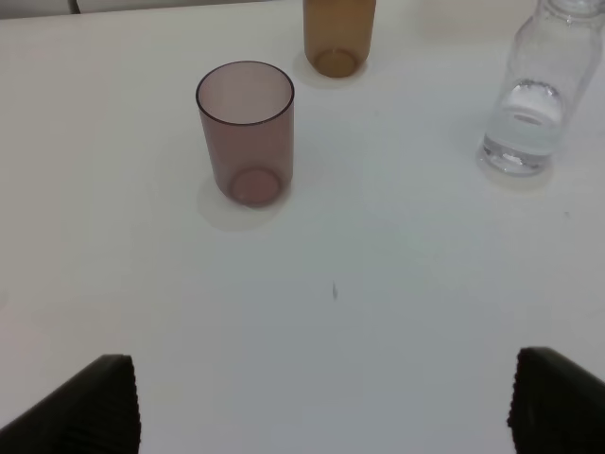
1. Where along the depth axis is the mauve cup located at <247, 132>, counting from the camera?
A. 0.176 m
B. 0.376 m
B.
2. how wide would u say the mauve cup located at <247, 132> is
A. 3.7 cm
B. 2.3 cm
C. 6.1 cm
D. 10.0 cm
C.
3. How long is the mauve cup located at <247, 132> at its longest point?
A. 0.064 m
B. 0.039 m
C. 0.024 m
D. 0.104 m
D.
